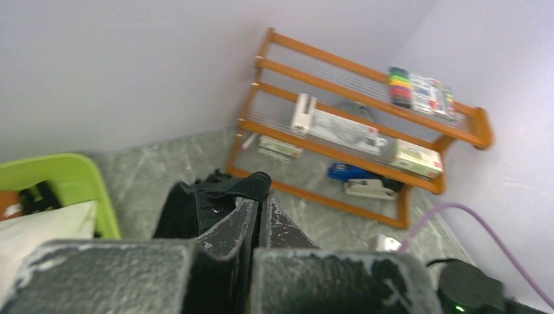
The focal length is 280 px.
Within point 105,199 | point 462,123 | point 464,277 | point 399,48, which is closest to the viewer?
point 464,277

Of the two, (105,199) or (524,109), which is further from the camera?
(524,109)

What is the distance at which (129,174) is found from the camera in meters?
0.640

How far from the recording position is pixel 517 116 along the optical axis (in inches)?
24.69

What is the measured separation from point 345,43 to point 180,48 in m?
0.407

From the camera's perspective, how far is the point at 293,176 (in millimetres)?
749

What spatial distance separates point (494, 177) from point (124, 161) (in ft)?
2.956

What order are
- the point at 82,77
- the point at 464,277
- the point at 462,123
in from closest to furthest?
the point at 464,277
the point at 82,77
the point at 462,123

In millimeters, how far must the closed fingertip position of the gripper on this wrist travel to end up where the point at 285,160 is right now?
621

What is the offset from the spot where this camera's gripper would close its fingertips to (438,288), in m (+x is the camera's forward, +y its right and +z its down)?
(0.202, 0.211, 0.145)

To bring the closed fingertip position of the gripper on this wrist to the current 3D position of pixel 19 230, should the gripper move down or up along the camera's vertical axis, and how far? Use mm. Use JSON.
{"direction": "down", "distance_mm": 108}

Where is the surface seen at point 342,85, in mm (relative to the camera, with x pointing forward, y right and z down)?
(580, 135, -151)

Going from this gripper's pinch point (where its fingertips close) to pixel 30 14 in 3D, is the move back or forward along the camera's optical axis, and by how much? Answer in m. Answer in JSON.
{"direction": "forward", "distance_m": 0.232}

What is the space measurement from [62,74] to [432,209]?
36.26 inches

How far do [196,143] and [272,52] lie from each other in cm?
30.9

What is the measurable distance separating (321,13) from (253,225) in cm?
61.0

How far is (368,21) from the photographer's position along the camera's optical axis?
677 mm

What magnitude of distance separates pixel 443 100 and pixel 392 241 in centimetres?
33.6

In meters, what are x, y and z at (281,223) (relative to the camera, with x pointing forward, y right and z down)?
(0.094, 0.002, 0.021)

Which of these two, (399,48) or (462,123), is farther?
(399,48)

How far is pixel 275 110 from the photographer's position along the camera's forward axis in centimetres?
66.7

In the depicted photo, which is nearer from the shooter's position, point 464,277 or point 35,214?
point 464,277

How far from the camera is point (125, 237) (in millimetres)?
570

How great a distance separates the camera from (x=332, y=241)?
26.84 inches

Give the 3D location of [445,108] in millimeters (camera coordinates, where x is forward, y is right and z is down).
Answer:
(565, 343, -102)

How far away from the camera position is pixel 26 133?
0.527 metres

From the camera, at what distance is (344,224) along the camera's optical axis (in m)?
0.715
